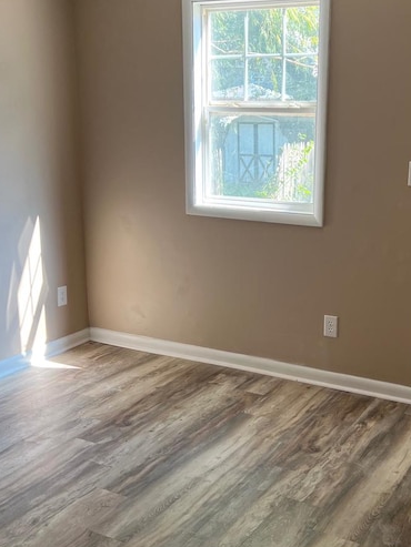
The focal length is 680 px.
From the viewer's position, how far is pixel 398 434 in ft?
10.8

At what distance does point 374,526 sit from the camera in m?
2.58

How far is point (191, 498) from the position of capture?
282cm

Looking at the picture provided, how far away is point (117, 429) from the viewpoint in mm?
3440

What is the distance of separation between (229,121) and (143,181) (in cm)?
70

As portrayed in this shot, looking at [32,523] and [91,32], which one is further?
[91,32]

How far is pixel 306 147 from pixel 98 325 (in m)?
1.97

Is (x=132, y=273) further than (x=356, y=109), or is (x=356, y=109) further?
(x=132, y=273)

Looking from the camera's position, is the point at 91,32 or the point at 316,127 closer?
the point at 316,127

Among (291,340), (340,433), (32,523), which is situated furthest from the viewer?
(291,340)

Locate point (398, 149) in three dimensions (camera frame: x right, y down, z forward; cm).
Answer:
(99, -64, 343)

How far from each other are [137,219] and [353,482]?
7.42 feet

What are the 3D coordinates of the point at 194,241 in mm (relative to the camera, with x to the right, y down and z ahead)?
(-62, -200, 4234)

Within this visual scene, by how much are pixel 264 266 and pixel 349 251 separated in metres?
0.55

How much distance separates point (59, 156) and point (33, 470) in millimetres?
2096

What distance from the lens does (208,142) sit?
4141 mm

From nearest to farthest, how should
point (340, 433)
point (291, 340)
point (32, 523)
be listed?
point (32, 523) < point (340, 433) < point (291, 340)

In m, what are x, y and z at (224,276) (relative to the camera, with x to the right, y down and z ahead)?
(0.12, 0.02, 4.16)

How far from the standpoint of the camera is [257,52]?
12.7 feet

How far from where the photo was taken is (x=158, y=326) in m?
4.51

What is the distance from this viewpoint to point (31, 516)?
8.95 feet

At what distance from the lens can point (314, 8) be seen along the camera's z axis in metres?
3.62

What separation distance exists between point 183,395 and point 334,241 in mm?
1208
